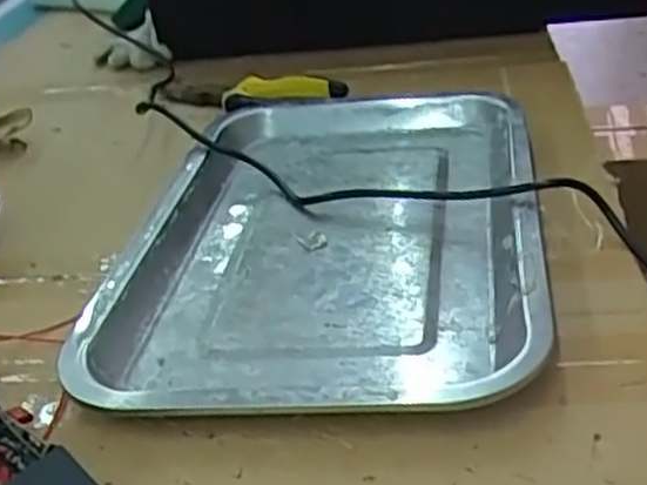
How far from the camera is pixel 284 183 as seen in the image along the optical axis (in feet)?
1.688

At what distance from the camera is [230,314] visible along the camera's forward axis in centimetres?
40.3

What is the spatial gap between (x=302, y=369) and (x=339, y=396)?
46 mm

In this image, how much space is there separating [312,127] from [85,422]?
0.287 metres

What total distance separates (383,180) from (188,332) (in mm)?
165

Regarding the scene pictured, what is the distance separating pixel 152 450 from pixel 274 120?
297mm

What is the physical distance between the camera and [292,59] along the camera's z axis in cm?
71.5

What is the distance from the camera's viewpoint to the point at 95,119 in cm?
67.0

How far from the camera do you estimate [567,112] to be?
1.896 feet

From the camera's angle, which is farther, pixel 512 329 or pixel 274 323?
pixel 274 323

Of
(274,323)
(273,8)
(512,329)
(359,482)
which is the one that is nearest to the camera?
(359,482)

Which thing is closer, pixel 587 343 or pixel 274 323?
pixel 587 343

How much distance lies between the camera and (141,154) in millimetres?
581

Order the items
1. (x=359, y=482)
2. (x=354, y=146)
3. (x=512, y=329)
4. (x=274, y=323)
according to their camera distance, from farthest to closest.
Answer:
(x=354, y=146)
(x=274, y=323)
(x=512, y=329)
(x=359, y=482)

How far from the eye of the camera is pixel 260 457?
32.4 cm

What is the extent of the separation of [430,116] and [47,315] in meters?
0.281

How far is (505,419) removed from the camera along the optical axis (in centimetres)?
31.9

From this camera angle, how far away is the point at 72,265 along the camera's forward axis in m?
0.470

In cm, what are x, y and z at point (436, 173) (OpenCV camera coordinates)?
(6.9, -4.2, 50.3)

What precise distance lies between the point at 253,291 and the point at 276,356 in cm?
5.5

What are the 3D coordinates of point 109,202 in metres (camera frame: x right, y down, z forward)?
(-0.133, -0.025, 0.529)

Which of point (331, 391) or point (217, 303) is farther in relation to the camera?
point (217, 303)

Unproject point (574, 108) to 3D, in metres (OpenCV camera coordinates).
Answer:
(0.181, -0.097, 0.587)
